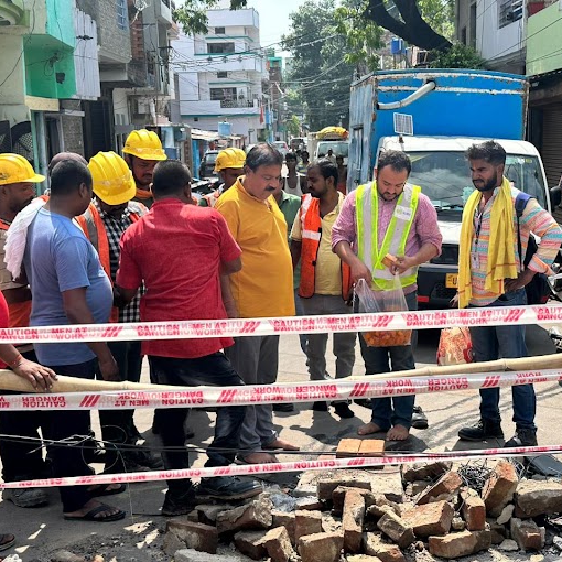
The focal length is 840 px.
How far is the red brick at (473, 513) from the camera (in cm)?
404.3
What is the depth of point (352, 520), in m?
4.02
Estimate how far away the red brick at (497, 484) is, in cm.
417.6
